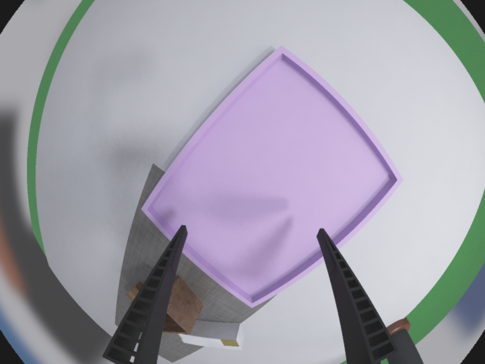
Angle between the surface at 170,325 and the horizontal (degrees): 90 degrees
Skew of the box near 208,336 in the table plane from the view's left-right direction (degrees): 13 degrees
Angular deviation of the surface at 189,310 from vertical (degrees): 0 degrees
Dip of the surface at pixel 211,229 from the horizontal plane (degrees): 0 degrees
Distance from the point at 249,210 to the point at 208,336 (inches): 9 inches
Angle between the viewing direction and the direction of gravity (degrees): 13 degrees
